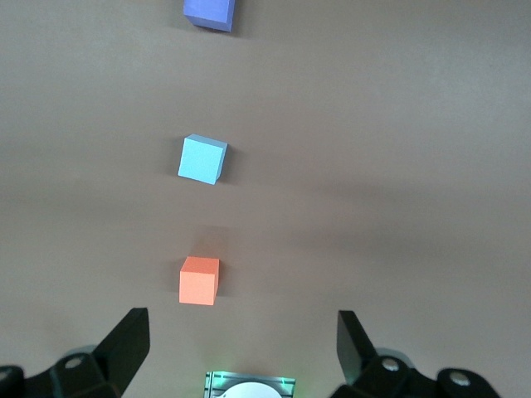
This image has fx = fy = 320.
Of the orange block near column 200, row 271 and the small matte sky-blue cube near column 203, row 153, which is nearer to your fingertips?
the small matte sky-blue cube
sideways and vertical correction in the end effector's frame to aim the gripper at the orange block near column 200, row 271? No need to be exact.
left: 10 cm / down: 11 cm
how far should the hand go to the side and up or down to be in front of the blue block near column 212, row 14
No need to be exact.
left: 6 cm / up: 28 cm
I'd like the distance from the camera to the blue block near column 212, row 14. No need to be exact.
~43 cm
